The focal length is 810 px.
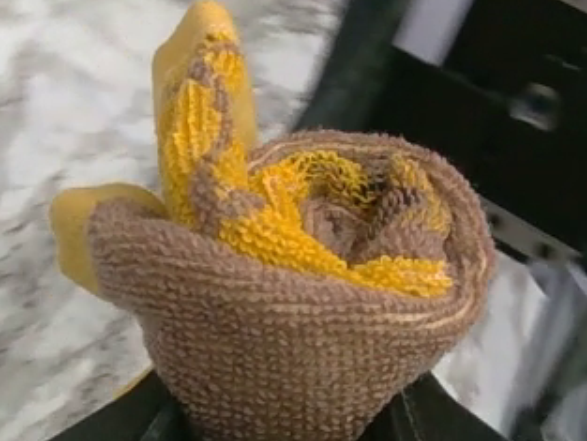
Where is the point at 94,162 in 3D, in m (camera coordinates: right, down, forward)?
(-0.111, -0.032, 0.463)

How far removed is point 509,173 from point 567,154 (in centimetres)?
2.0

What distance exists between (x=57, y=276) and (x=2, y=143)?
0.247 feet

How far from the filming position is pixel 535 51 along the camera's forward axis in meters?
0.258

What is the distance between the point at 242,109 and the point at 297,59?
549mm

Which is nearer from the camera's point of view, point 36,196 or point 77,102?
point 36,196

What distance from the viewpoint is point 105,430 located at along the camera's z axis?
0.095m

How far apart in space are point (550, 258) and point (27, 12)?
1.122 ft

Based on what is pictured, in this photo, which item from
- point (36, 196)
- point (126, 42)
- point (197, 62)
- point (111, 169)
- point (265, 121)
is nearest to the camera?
point (197, 62)

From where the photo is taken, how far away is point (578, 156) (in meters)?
0.255

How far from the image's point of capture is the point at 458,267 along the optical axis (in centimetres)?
11.1

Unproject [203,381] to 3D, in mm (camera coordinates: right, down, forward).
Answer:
(-11, 21, 104)

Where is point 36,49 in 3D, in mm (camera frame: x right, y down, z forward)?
(-145, -96, 469)

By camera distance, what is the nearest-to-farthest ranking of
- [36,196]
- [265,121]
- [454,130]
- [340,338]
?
1. [340,338]
2. [454,130]
3. [36,196]
4. [265,121]

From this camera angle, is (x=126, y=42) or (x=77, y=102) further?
(x=126, y=42)

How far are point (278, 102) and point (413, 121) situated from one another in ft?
1.172

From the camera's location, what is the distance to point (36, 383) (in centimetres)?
38.2

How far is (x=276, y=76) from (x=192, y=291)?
54.2cm

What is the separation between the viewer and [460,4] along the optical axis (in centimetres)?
75.4

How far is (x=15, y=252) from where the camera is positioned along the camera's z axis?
40.4 cm

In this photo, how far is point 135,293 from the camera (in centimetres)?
10.6

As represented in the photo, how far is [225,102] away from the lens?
0.122 m

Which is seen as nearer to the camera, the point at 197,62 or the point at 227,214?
the point at 227,214
